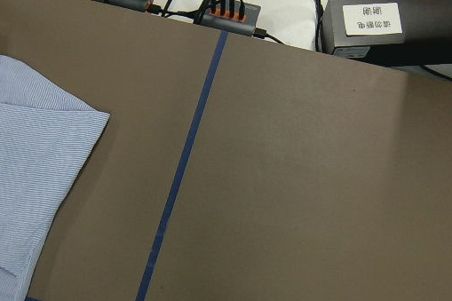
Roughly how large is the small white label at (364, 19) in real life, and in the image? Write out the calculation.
Real size ≈ 7.8 cm
Edge pixels: (344, 21), (398, 17)
Size in pixels = sqrt((398 - 344)^2 + (21 - 17)^2) = 54 px
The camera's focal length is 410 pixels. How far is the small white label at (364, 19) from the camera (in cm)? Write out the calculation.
Distance from the camera = focal length * real size / size in pixels = 410 * 7.8 / 54 = 59.2 cm
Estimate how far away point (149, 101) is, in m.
0.533
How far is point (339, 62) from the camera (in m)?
0.540
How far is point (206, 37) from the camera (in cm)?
55.1
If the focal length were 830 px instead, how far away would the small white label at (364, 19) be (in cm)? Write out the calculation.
Distance from the camera = focal length * real size / size in pixels = 830 * 7.8 / 54 = 119.9 cm
